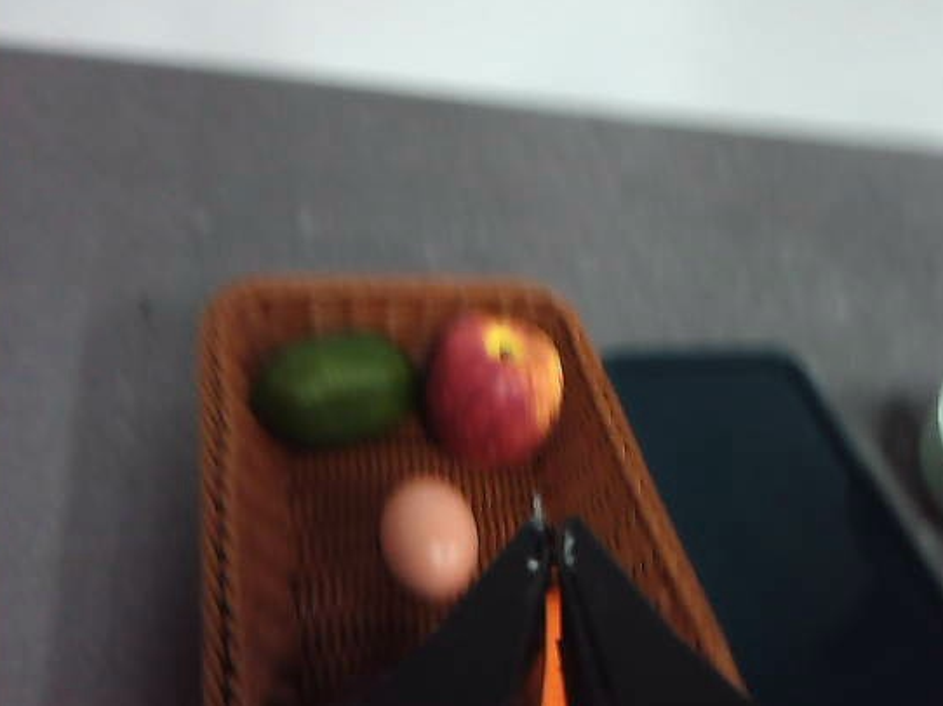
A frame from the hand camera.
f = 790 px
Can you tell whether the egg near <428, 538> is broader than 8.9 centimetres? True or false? False
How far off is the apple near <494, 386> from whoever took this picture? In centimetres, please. Approximately 38.1 centimetres
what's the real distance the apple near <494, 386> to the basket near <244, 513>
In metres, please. Approximately 0.123 metres
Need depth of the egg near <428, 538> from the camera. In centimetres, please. Approximately 34.5 centimetres
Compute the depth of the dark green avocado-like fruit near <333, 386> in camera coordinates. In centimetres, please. Approximately 37.5 centimetres
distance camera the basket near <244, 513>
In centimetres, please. Approximately 32.6 centimetres
